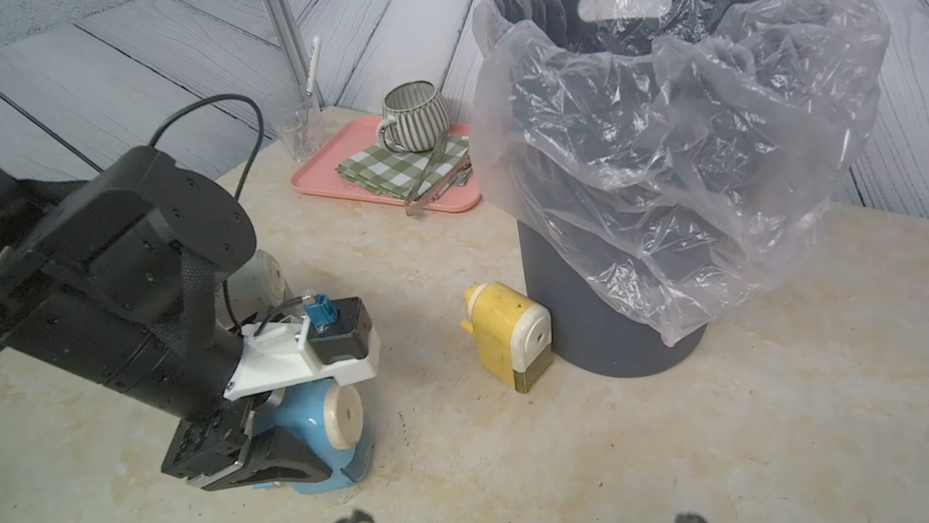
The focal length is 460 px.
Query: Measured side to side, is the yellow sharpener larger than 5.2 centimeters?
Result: yes
